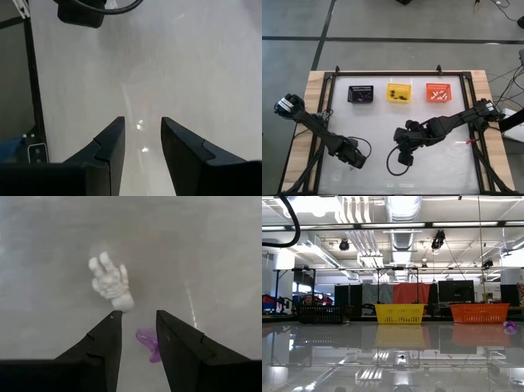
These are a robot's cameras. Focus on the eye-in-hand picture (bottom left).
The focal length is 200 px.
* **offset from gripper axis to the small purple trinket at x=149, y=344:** right 0.010 m, then down 0.034 m
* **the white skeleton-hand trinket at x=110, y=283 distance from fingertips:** 0.026 m
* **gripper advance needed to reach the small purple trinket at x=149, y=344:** 0.023 m
